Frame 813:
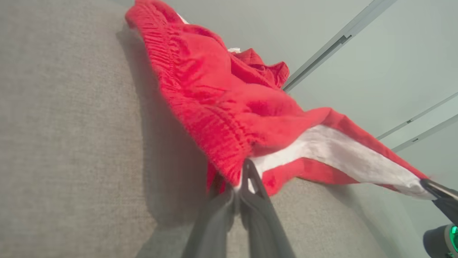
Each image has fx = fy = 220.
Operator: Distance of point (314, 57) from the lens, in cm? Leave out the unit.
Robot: 70.1
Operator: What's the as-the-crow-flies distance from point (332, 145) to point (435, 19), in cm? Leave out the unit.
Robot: 78.5
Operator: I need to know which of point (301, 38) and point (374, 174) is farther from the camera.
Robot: point (301, 38)
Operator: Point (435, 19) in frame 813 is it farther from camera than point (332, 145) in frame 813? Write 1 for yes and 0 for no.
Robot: 1
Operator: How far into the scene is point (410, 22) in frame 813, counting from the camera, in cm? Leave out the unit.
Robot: 64.6
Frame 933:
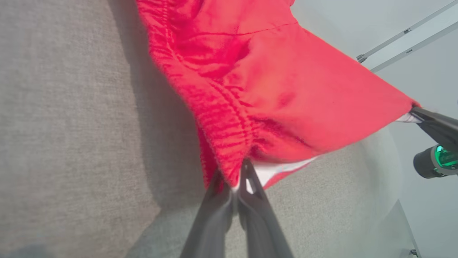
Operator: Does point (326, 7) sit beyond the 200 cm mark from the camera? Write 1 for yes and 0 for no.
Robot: 0
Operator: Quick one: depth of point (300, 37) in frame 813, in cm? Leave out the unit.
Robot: 63.0
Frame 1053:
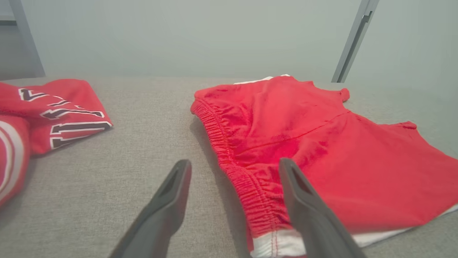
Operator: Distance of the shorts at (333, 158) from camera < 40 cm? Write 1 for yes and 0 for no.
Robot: 1
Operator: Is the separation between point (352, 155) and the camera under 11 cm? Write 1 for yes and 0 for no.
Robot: 0
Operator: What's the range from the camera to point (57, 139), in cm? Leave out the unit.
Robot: 21.2
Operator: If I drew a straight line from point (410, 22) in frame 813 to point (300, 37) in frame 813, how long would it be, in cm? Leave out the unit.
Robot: 35.7
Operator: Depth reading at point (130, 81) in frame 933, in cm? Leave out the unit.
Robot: 13.3
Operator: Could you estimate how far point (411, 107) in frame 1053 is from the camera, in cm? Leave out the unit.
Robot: 42.8
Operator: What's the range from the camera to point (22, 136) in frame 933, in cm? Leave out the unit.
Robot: 9.3
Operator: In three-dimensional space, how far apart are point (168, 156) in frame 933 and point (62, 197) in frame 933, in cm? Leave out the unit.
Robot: 5.3
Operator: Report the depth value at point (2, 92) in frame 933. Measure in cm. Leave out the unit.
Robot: 9.4
